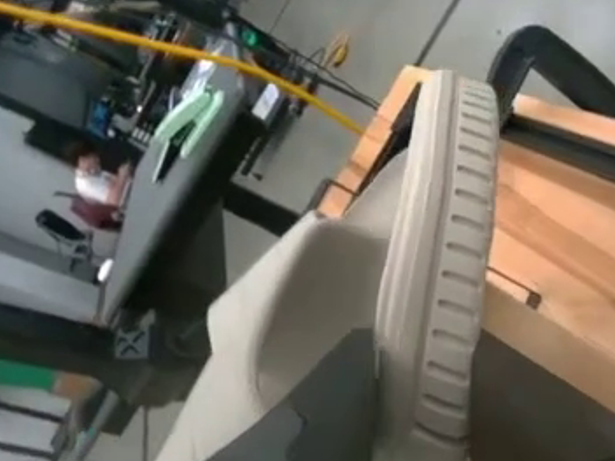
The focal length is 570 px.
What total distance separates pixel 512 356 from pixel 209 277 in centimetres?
94.5

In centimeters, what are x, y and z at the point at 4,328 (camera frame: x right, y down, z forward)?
(-26.6, 8.7, 52.7)

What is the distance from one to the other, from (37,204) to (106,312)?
5528 mm

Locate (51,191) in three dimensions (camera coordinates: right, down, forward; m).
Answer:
(-2.526, -0.378, 5.957)

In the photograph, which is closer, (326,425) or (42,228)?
(326,425)

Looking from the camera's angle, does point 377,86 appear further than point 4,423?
No

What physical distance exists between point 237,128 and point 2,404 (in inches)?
222.02

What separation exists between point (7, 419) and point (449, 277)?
6262mm

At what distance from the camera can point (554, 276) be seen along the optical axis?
0.37 meters

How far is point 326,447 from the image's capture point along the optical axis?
0.200 feet

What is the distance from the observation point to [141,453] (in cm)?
372.0

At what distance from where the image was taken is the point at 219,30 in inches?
44.09

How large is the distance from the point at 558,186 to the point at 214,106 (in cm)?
56.5

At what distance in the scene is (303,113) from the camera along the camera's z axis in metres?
3.63

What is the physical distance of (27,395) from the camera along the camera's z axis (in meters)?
5.61

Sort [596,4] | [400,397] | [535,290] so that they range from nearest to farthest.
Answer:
[400,397] < [535,290] < [596,4]

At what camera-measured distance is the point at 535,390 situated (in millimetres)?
74

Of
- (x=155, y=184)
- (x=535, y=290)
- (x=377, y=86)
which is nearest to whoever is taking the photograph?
(x=535, y=290)

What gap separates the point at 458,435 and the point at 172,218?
32.14 inches

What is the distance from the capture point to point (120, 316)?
3.154 feet

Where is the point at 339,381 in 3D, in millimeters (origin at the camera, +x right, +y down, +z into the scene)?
(5, 21, 79)

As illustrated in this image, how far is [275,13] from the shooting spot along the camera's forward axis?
16.461ft

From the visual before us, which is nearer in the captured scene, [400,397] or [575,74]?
[400,397]
